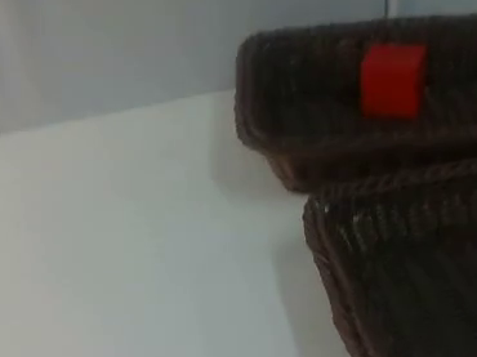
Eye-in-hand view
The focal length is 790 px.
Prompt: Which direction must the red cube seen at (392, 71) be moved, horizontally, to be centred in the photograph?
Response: left

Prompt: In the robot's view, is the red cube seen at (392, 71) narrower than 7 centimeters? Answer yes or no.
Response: yes

